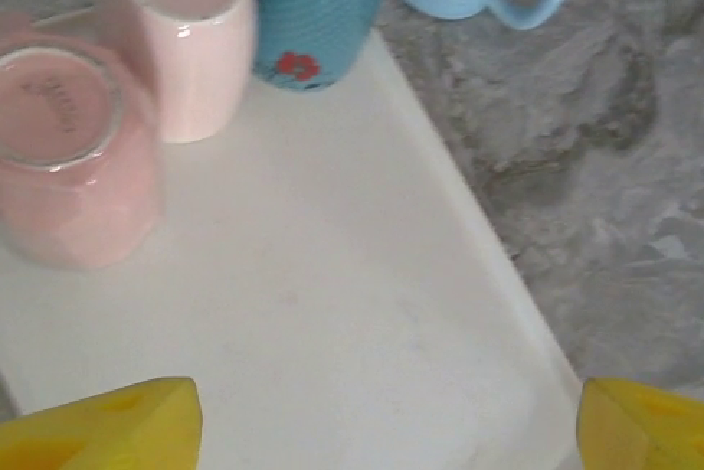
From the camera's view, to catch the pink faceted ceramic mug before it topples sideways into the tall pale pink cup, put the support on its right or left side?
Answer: right
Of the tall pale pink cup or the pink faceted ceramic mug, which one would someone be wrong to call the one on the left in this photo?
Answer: the tall pale pink cup
